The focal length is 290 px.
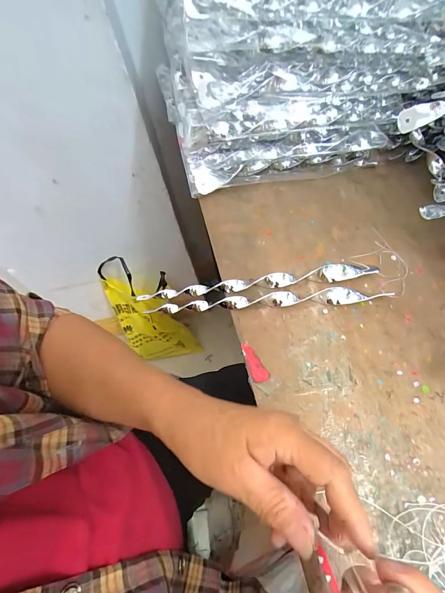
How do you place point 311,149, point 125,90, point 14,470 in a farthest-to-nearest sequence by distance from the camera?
1. point 125,90
2. point 311,149
3. point 14,470

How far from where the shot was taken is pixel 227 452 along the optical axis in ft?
0.547

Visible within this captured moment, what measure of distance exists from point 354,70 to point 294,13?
108mm

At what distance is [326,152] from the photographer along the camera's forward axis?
0.441m

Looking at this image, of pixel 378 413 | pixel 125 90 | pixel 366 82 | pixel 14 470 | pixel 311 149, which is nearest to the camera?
pixel 14 470

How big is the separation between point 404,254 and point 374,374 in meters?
0.182

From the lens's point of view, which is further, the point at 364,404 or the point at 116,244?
the point at 116,244

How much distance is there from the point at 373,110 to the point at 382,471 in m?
0.453

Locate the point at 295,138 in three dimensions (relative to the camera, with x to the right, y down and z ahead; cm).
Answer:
(11.5, -23.0, 44.5)

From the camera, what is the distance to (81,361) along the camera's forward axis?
0.269m

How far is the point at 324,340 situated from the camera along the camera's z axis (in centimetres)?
31.3

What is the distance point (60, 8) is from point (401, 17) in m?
0.437

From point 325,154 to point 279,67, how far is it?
13.5cm

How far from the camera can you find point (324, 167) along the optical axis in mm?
473

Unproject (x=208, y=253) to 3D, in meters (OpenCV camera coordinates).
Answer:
(-0.036, -0.151, 1.160)

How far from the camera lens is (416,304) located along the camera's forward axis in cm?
32.3

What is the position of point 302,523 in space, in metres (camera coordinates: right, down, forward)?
(0.047, 0.130, 0.148)

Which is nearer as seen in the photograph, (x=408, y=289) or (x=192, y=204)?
(x=408, y=289)

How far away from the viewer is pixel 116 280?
0.945m

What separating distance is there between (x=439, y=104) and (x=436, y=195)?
4.69 inches

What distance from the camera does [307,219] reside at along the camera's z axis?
1.368ft

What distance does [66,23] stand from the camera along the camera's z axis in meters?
0.478
